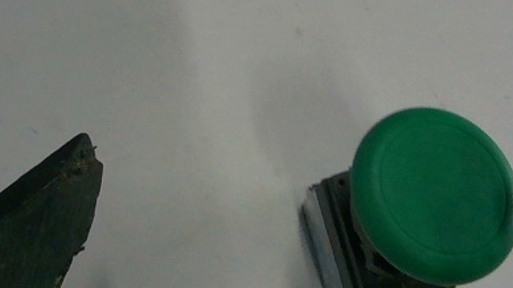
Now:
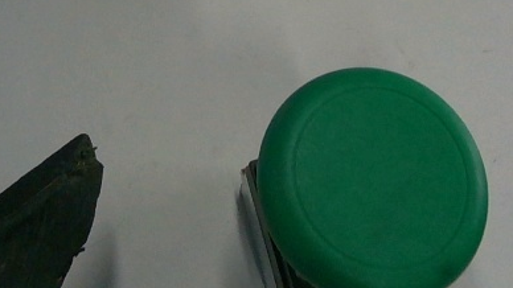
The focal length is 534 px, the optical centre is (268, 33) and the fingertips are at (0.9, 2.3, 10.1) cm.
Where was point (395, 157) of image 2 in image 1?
[452, 174]
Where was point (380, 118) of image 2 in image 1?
[439, 146]
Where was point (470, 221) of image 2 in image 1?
[508, 224]
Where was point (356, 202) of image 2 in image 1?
[423, 207]
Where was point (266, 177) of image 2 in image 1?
[358, 185]
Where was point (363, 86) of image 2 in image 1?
[429, 120]
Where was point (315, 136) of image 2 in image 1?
[394, 156]
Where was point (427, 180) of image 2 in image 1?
[476, 192]
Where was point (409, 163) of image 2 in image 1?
[461, 178]
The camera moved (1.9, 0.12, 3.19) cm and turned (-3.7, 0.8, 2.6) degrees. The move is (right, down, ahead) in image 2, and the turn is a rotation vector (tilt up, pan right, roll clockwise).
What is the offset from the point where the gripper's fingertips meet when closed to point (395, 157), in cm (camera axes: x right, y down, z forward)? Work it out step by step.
Same point in image 1: (452, 174)
Lens distortion: small
Without the rotation = (452, 174) rotated by (3.7, -0.8, -2.6) degrees = (446, 129)
Parallax in x = 446 - 395 = 51 px
Pixels from centre = 446 - 268 = 178 px
Depth = (focal length * move right - pixels from centre * move ahead) / parallax = (534 * 1.9 - 178 * 3.19) / 51 = (1014.6 - 567.82) / 51 = 446.78 / 51 = 8.8 cm
Right of the camera = (x - centre x) * depth / focal length = (395 - 268) * 8.8 / 534 = 2.1 cm
Down from the camera = (y - centre y) * depth / focal length = (157 - 33) * 8.8 / 534 = 2.0 cm
From the fingertips = (right, down, depth) - fingertips = (2.1, 2.0, 8.8) - (0.9, 2.3, 10.1) = (1.2, -0.3, -1.3) cm
Is that point where the fingertips would close? yes
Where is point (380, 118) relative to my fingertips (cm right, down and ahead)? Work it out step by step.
Same point in image 1: (439, 146)
Lens distortion: small
Without the rotation = (439, 146) rotated by (3.7, -0.8, -2.6) degrees = (433, 102)
Parallax in x = 433 - 380 = 53 px
Pixels from centre = 433 - 268 = 165 px
Depth = (focal length * move right - pixels from centre * move ahead) / parallax = (534 * 1.9 - 165 * 3.19) / 53 = (1014.6 - 526.35) / 53 = 488.25 / 53 = 9.2 cm
Right of the camera = (x - centre x) * depth / focal length = (380 - 268) * 9.2 / 534 = 1.9 cm
Down from the camera = (y - centre y) * depth / focal length = (118 - 33) * 9.2 / 534 = 1.5 cm
From the fingertips = (right, down, depth) - fingertips = (1.9, 1.5, 9.2) - (0.9, 2.3, 10.1) = (1.0, -0.8, -0.9) cm
Is that point where the fingertips would close? maybe
